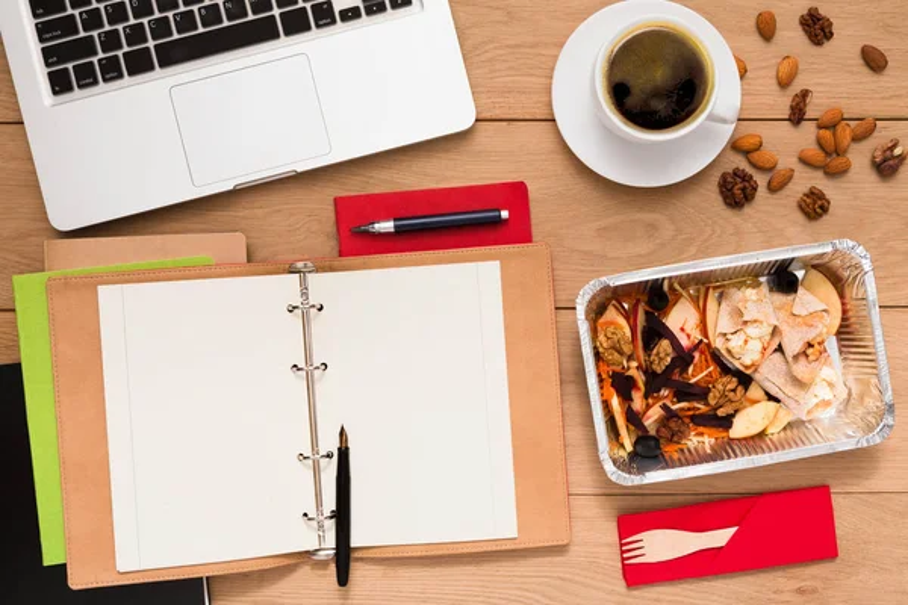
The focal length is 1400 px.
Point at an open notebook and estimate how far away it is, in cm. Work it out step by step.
Location: (265, 410)
Opposite edges: (108, 428), (507, 392)
Size in the image = √((507 - 108)² + (428 - 392)²) = 401 px
True size ≈ 29.6 cm
Distance = focal length × true size / size in the image = 1400 × 29.6 / 401 = 103.3 cm
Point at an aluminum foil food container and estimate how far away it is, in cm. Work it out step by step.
Location: (798, 436)
Opposite edges: (592, 397), (883, 342)
Size in the image = √((883 - 592)² + (397 - 342)²) = 296 px
True size ≈ 21.4 cm
Distance = focal length × true size / size in the image = 1400 × 21.4 / 296 = 101.2 cm
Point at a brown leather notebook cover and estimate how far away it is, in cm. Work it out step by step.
Location: (524, 412)
Opposite edges: (61, 430), (556, 389)
Size in the image = √((556 - 61)² + (430 - 389)²) = 497 px
True size ≈ 36.9 cm
Distance = focal length × true size / size in the image = 1400 × 36.9 / 497 = 103.9 cm
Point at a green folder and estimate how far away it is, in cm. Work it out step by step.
Location: (46, 394)
Opposite edges: (46, 563), (70, 269)
Size in the image = √((70 - 46)² + (563 - 269)²) = 295 px
True size ≈ 21.6 cm
Distance = focal length × true size / size in the image = 1400 × 21.6 / 295 = 102.5 cm
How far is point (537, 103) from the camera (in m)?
1.053
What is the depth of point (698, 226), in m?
1.059
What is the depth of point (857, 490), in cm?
106.7
